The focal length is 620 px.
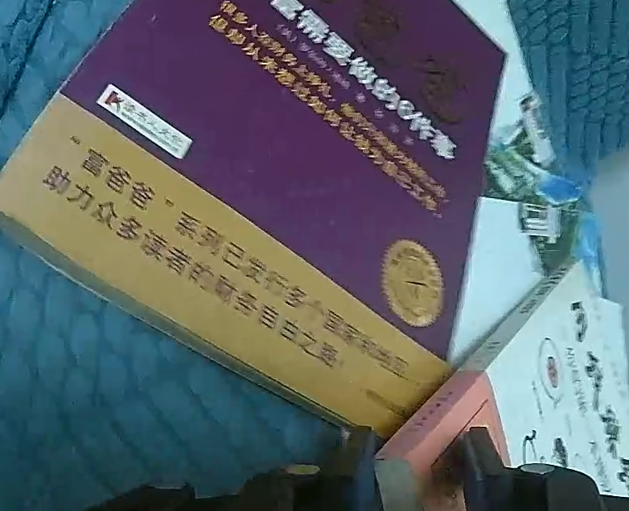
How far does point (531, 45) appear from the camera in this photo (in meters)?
0.340

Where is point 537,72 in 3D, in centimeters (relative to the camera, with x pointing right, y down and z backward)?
(13.5, -11.6, -35.2)

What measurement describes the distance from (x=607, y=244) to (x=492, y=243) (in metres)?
0.261

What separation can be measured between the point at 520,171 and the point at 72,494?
0.901 ft

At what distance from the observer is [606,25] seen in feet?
1.047

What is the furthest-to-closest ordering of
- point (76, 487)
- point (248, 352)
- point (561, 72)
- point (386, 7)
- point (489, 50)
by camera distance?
point (561, 72) > point (489, 50) > point (386, 7) > point (248, 352) > point (76, 487)

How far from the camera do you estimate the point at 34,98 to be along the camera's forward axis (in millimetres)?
159

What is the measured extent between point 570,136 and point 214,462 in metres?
0.337

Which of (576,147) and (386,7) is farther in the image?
(576,147)

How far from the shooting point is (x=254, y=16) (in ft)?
0.657

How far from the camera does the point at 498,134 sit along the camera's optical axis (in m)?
0.315

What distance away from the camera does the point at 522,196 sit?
1.031 ft

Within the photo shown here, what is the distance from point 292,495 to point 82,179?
0.324 ft

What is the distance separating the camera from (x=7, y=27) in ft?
0.508

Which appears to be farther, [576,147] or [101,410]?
[576,147]

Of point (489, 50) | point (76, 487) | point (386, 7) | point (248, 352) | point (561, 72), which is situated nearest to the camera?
point (76, 487)

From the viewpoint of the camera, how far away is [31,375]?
13.8 cm

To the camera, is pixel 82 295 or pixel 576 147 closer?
pixel 82 295

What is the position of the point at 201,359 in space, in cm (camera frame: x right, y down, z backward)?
(-3.3, 2.9, -17.1)

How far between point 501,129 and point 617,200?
225 mm

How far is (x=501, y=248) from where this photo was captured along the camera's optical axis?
0.925 ft

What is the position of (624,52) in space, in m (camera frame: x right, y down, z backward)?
(0.186, -0.130, -0.331)

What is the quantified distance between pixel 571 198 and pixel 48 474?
0.326m
